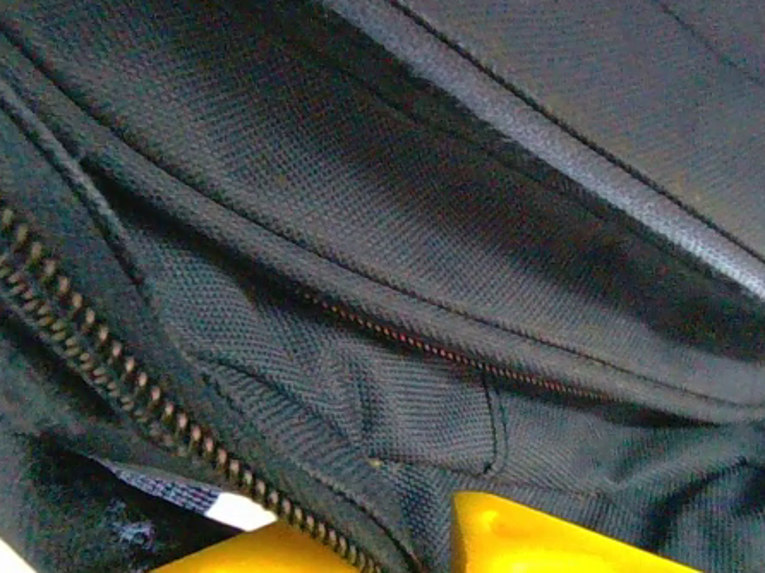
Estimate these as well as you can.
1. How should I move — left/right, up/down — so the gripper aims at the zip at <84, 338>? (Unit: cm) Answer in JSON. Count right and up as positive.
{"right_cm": -3.6, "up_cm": 3.5}
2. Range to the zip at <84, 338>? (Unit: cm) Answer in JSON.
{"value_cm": 7.2}
